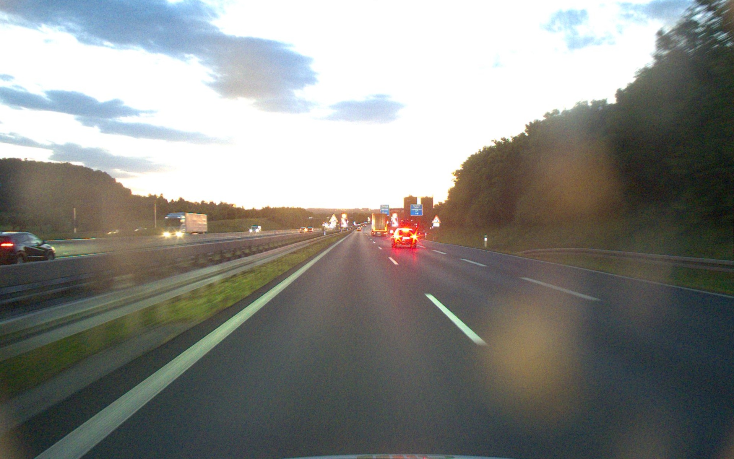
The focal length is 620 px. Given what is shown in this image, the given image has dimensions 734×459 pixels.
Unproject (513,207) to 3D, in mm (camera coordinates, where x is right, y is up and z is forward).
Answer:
(14750, 1806, 64953)

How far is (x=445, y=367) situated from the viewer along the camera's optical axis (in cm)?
684

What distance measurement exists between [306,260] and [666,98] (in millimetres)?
20804

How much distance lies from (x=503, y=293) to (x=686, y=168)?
17.1m

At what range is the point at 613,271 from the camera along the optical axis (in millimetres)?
22854

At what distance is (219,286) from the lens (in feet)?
46.4

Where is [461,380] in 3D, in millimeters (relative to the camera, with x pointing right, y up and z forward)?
(894, -1483, 6200)

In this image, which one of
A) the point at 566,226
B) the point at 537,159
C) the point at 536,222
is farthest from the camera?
the point at 537,159

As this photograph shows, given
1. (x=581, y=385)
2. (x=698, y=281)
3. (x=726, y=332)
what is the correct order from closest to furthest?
(x=581, y=385), (x=726, y=332), (x=698, y=281)

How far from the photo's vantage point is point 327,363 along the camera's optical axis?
23.0 feet

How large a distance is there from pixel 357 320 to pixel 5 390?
5.53m

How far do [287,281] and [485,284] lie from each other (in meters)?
5.52

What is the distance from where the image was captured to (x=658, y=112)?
1219 inches

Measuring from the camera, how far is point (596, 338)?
880cm

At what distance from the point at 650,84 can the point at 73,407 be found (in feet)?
117

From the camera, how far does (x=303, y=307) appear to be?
11.8m

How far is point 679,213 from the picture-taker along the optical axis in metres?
29.0

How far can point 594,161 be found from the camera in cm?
3726

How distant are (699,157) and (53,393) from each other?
26.0m

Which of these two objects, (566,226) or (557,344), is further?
(566,226)

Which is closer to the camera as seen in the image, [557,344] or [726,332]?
[557,344]

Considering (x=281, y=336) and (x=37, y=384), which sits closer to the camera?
(x=37, y=384)

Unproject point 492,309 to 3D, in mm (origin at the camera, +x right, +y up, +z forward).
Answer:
(2262, -1505, 11631)
